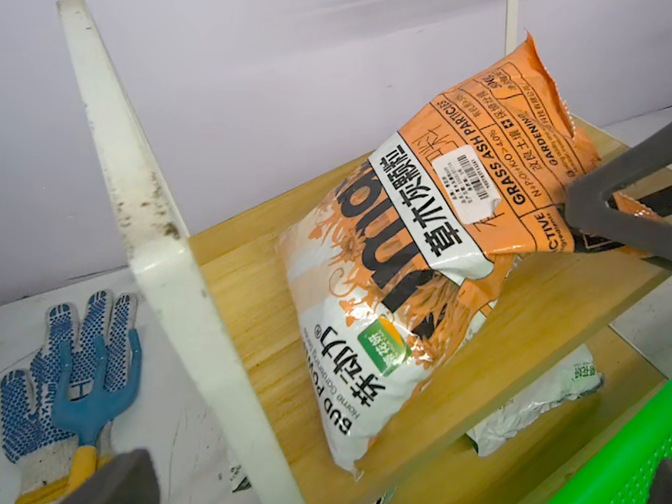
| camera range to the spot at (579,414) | 397 millimetres |
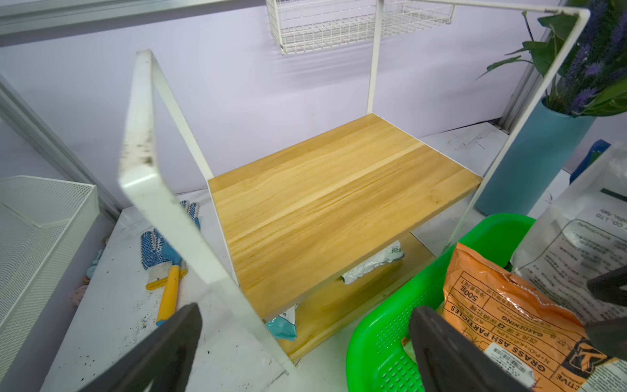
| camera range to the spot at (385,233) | 222 millimetres |
